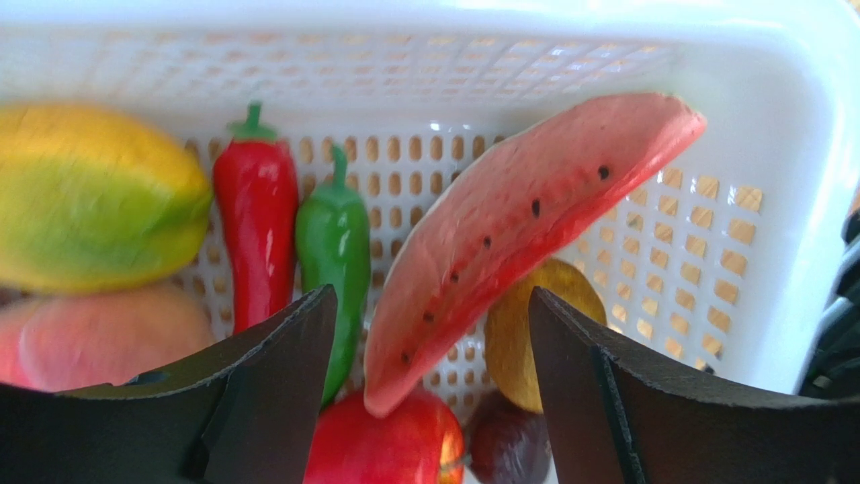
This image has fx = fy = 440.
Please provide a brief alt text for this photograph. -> A dark two-fingered gripper is positioned above a white perforated basket of artificial-looking fruit and vegetables.
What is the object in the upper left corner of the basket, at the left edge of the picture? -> It appears to be a yellow and green fruit resembling a mango or papaya.
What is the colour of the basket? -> White
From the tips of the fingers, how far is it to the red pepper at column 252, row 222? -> 0.082 m
